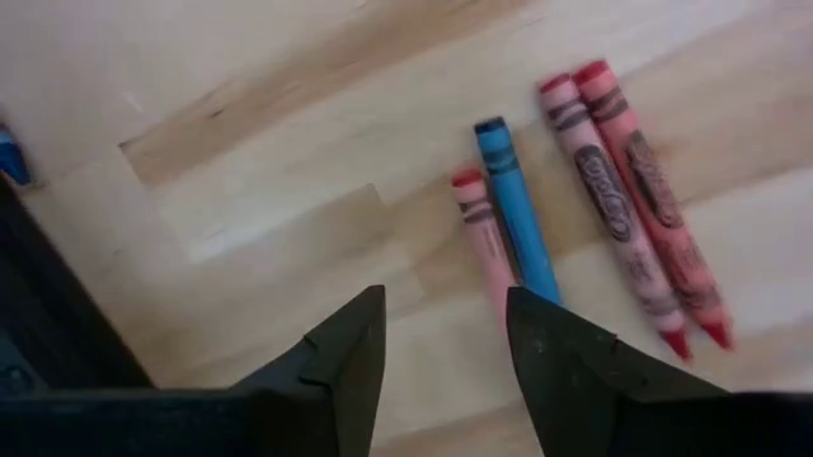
Moving right, would the gripper be retreating from the pink crayon at (579, 140)? (Y/N) -> N
Is the blue crayon at (492, 132) farther right than the robot hand? (Y/N) -> Y
